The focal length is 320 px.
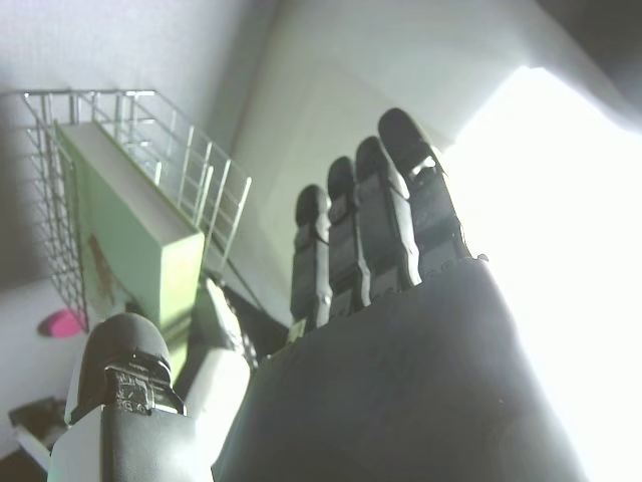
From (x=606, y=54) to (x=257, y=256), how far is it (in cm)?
47.4

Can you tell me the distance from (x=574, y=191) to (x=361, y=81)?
0.836ft

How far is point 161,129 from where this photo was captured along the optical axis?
13.17 inches

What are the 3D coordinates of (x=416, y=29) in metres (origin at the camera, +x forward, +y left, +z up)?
(0.334, -0.080, 0.227)

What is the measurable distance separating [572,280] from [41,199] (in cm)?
54.3

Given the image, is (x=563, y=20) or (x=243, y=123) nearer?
(x=563, y=20)

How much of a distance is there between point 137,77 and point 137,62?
0.01m

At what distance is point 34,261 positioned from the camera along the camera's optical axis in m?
0.33

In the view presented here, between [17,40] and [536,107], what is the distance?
0.43m

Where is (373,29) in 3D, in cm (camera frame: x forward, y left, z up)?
(34.7, -3.6, 23.6)

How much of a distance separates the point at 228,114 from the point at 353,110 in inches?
6.01

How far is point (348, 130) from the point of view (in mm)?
393

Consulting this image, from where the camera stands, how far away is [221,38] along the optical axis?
12.83 inches

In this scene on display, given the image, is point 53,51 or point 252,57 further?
point 252,57

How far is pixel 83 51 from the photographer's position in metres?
0.24

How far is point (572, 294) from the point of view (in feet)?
1.22

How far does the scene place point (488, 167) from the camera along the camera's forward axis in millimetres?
353

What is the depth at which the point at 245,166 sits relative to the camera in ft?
1.49

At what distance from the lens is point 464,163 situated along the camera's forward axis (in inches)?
14.17

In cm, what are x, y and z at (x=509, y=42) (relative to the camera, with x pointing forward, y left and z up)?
(31.3, -16.4, 20.1)
